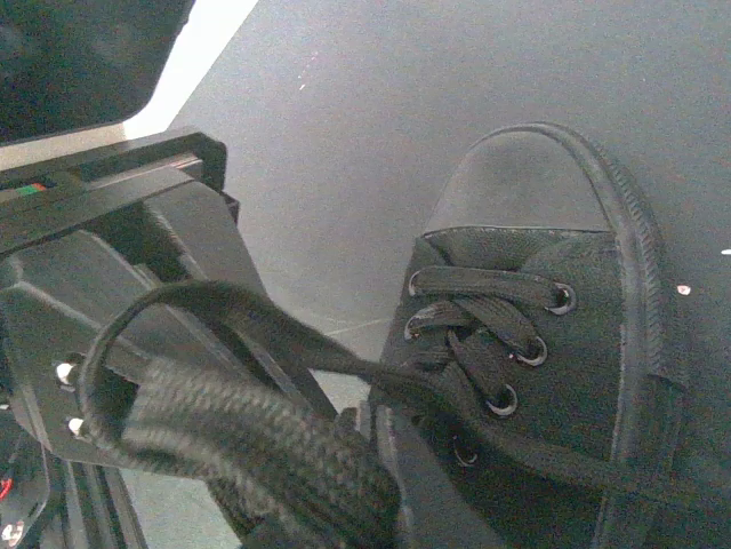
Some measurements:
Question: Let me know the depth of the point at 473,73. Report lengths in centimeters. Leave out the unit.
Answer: 25.7

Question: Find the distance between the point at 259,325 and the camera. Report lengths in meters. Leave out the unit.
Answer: 0.098

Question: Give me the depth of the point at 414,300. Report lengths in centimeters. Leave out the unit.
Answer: 15.1

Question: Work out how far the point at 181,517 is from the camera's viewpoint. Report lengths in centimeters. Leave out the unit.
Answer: 23.3

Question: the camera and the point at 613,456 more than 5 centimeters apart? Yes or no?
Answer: yes

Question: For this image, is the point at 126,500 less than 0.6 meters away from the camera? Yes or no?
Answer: yes

